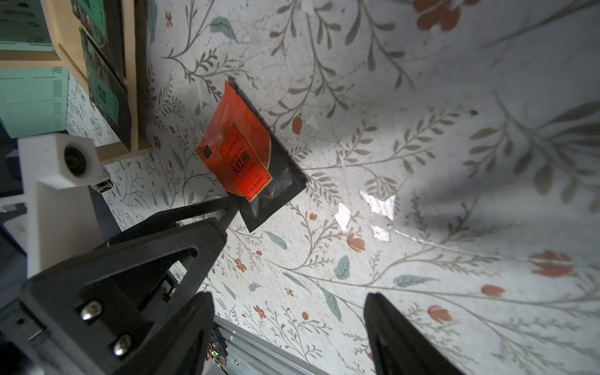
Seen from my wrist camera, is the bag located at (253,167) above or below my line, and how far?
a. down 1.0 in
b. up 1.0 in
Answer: b.
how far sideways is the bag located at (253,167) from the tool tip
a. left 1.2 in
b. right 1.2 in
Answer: a.
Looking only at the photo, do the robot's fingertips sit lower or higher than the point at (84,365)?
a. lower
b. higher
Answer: b.
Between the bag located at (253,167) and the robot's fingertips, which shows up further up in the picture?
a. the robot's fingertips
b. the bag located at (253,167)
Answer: b.
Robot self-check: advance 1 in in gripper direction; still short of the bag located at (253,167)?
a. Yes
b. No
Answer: a.
